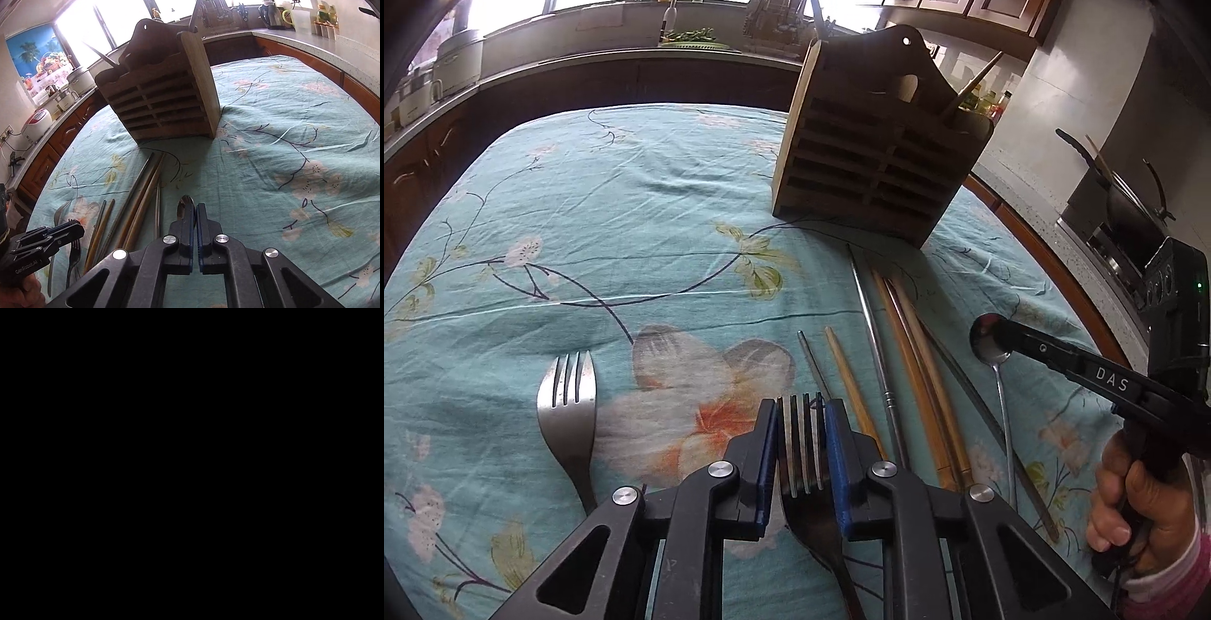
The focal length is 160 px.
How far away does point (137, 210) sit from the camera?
0.154 meters

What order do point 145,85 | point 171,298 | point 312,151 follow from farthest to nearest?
point 145,85 → point 312,151 → point 171,298

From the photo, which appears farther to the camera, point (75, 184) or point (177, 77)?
point (75, 184)

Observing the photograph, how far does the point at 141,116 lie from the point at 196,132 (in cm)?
7.7

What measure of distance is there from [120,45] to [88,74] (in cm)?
56.0

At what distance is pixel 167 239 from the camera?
0.238ft

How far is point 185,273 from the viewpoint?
62mm

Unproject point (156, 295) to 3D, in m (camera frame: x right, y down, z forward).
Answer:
(-0.012, 0.050, 0.040)

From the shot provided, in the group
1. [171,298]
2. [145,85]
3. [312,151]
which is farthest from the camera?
[145,85]

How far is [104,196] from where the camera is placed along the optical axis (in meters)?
0.190

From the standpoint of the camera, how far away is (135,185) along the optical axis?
0.598 ft

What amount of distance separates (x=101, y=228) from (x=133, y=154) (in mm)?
118

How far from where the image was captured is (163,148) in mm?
215

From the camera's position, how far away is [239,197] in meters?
0.130

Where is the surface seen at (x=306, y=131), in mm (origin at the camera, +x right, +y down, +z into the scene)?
(134, -29, 150)

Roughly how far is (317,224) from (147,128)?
8.89 inches

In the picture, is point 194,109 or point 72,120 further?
point 72,120

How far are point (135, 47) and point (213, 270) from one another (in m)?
0.250

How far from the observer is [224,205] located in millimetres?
129

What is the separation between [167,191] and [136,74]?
13.4 centimetres

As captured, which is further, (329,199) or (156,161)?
(156,161)

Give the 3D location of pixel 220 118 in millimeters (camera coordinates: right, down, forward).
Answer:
(42, -50, 221)

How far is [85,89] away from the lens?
1.239 metres
